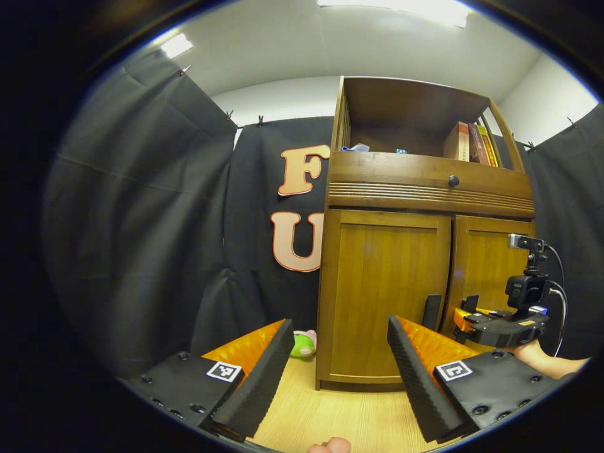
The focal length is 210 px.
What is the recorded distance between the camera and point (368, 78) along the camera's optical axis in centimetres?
51.3

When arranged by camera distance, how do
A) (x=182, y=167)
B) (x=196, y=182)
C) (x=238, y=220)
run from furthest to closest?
1. (x=238, y=220)
2. (x=196, y=182)
3. (x=182, y=167)

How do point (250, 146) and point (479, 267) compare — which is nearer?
point (479, 267)

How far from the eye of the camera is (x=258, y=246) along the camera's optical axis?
3.510 ft

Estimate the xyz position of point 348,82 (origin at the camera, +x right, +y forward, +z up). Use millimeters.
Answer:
(137, 556, 617)

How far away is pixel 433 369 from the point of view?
0.188 ft

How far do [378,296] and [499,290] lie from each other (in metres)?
0.332

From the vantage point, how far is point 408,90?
51.5 cm

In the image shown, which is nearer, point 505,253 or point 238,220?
point 505,253

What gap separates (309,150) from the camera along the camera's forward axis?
1029mm

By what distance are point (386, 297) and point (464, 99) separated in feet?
2.807

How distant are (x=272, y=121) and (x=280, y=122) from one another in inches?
2.76

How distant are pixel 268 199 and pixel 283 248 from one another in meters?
0.309

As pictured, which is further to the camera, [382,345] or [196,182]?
[196,182]

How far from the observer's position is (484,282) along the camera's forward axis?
310 millimetres

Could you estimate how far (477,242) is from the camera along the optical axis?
0.328 meters

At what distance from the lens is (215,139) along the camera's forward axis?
3.253 ft

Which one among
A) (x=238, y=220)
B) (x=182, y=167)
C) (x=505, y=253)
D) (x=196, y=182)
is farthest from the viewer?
(x=238, y=220)

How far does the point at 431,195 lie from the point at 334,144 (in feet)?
0.928

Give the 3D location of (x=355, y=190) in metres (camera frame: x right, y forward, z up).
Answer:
(0.116, 0.430, 0.092)

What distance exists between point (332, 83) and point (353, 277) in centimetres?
154.5

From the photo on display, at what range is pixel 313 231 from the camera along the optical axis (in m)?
0.950

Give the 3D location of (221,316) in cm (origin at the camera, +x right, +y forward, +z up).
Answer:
(-42.6, 86.9, -49.9)
